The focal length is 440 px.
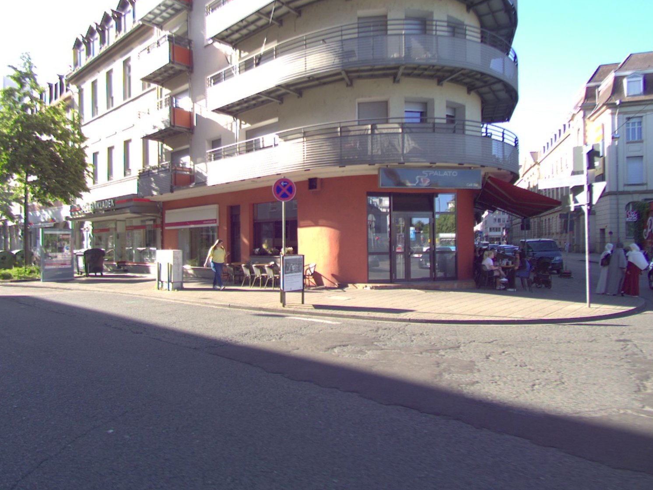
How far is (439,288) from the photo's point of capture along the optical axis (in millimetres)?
14387

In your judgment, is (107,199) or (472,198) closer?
(472,198)

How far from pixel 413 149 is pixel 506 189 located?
14.9 ft

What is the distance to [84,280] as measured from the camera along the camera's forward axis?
21.5m

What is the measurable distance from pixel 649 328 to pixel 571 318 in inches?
52.2

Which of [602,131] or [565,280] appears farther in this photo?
[602,131]

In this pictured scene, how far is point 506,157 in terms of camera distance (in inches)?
576

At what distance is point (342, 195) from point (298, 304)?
4.30 meters

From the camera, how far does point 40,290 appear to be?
18635mm

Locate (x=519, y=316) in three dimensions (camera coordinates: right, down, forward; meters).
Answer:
(4.24, 1.54, 9.92)

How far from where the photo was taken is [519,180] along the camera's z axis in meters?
16.7

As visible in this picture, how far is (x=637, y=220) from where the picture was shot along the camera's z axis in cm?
4240

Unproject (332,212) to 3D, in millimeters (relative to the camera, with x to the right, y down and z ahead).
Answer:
(183, -1063, 14815)

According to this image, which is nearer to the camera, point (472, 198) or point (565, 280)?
point (472, 198)

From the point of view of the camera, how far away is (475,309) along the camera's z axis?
11.0 meters

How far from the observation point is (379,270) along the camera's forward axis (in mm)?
17415

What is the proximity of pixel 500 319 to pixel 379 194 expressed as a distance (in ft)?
19.9

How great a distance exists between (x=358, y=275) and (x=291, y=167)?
13.4 ft

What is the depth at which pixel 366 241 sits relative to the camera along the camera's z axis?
14.5m

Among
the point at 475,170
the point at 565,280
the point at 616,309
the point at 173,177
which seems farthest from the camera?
the point at 565,280

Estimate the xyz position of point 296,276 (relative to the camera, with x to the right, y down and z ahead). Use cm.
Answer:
(-76, 76, 1101)

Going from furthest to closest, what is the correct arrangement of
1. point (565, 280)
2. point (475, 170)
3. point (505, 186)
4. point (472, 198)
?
1. point (565, 280)
2. point (472, 198)
3. point (505, 186)
4. point (475, 170)

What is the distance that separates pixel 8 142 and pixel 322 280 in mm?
17673
